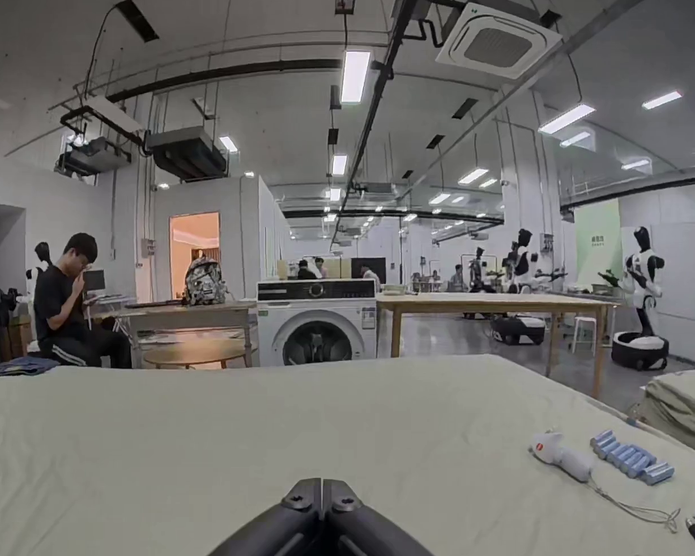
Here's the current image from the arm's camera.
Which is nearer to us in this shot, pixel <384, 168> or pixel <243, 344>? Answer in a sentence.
In this photo, of pixel <384, 168> and pixel <243, 344>, the one closer to the camera is pixel <243, 344>.
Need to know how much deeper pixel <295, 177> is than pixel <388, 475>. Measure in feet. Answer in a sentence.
Behind pixel <388, 475>, at a greater camera distance, sits pixel <295, 177>, by 27.6 ft.
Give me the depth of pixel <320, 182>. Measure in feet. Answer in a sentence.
The range from the camera to pixel <320, 182> is 29.1 ft.
